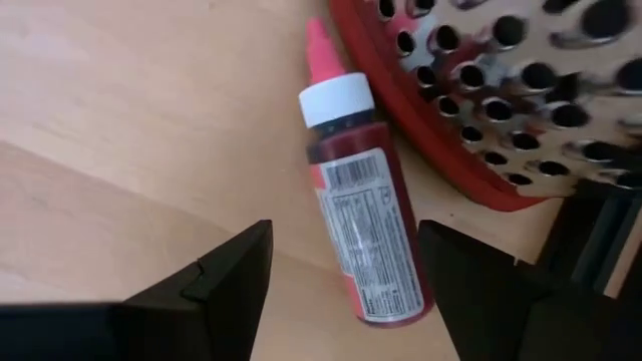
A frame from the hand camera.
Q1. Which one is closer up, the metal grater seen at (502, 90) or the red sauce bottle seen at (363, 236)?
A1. the metal grater

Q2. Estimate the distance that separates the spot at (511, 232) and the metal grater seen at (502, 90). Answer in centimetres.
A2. 9.4 cm

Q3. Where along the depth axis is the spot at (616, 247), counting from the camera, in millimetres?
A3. 152 mm

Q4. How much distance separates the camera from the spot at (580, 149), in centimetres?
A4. 9.4 cm

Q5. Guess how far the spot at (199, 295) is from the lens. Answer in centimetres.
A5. 5.9 cm

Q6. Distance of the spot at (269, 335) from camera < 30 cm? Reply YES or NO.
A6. YES

